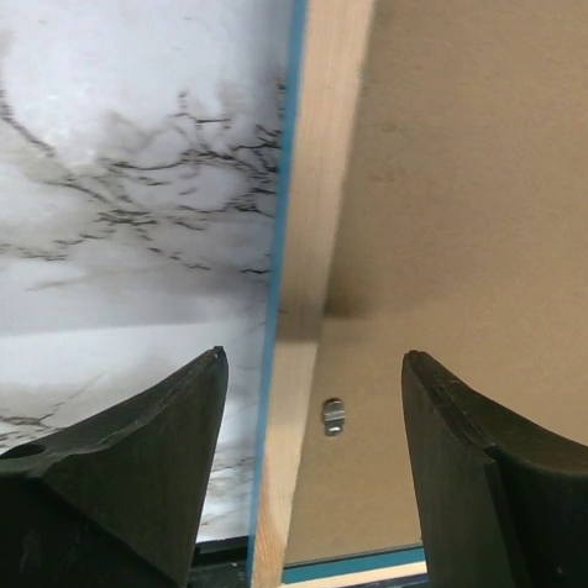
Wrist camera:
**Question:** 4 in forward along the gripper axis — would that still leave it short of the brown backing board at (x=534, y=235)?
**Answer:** no

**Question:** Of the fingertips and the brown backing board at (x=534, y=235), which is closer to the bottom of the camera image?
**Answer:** the fingertips

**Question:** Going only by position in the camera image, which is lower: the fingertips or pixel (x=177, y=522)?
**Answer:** pixel (x=177, y=522)

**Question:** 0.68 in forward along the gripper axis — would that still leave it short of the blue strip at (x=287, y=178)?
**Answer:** yes

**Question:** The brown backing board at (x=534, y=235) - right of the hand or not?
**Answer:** yes

